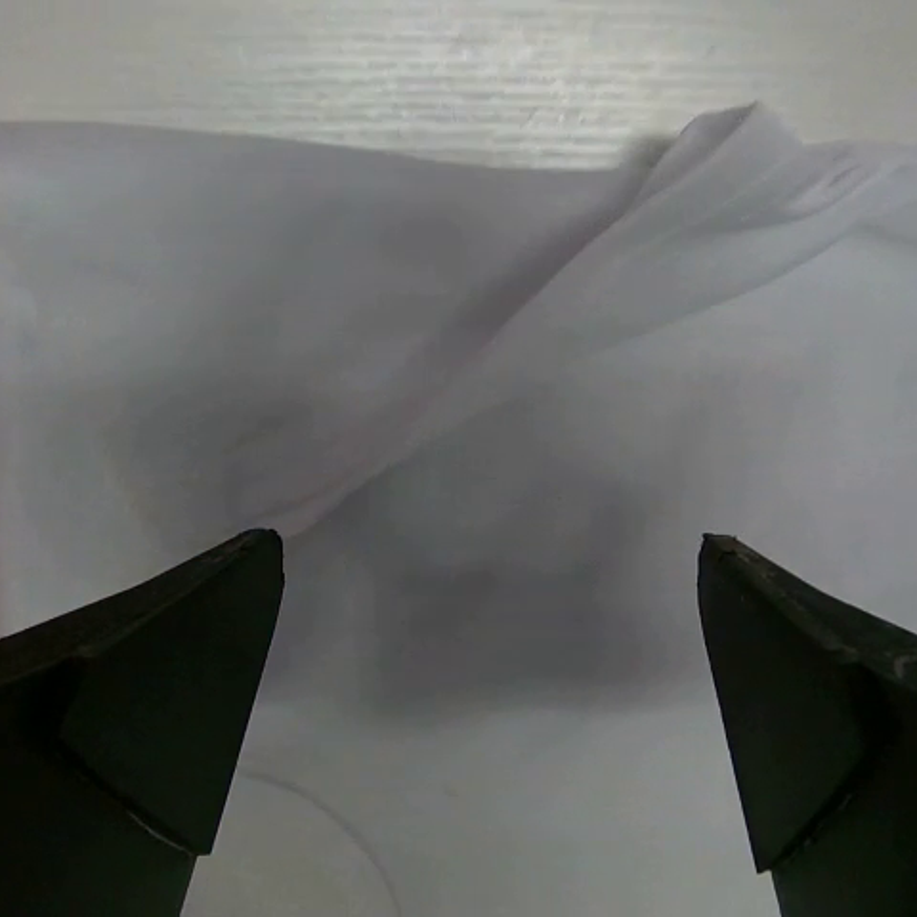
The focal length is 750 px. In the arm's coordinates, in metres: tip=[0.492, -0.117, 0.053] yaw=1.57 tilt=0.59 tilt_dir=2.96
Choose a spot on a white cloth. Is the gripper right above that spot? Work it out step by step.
White cloth: pixel (495, 386)
Where the gripper would land: (474, 489)
Offset right in the image ≈ 0.005 m
Offset up in the image ≈ 0.026 m
Image right, in the arm's axes = (cos(yaw), sin(yaw)) = (cos(1.57), sin(1.57)) = (0.001, 1.000)
Image up, in the arm's axes = (-sin(yaw), cos(yaw)) = (-1.000, 0.001)
Move = offset right × image right + offset up × image up = 0.005 × (0.001, 1.000) + 0.026 × (-1.000, 0.001) = (-0.026, 0.005) m
Goal = tip + move = (0.492, -0.117) + (-0.026, 0.005) = (0.466, -0.112) m
Distance to move = √((-0.026)² + 0.005²) = 0.026 m
Lined up (within 0.02 m)? 0.026 ≥ 0.02, so no
